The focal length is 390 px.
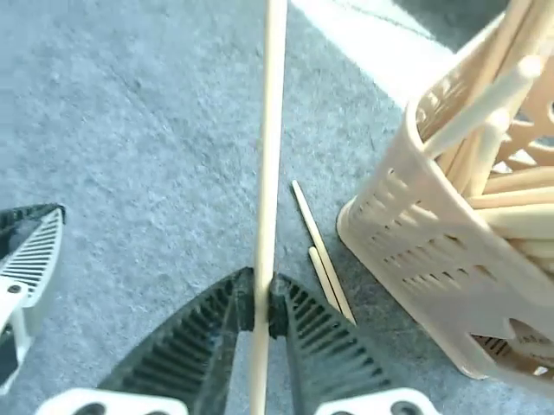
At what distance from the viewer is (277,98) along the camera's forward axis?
112mm

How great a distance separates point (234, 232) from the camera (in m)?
0.272

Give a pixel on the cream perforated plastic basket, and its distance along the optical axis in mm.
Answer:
(415,259), 195 mm

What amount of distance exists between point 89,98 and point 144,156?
0.064 meters

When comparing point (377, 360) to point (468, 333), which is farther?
point (468, 333)

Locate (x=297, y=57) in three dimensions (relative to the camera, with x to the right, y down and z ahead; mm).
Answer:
(8, -119, 309)

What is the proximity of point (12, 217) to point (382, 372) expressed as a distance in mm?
194

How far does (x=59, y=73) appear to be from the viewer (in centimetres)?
29.6

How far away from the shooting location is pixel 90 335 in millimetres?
252

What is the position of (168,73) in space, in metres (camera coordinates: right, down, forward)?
(-0.091, -0.103, 0.300)

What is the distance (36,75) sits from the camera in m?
0.295

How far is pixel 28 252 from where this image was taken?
0.184m

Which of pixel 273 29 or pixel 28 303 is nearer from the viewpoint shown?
pixel 273 29

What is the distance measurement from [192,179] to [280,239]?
0.253 ft

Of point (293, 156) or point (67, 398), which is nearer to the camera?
point (67, 398)

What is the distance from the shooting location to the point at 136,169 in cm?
28.0

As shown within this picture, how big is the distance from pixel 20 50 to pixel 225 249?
224 mm

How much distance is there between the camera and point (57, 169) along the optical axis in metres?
0.278
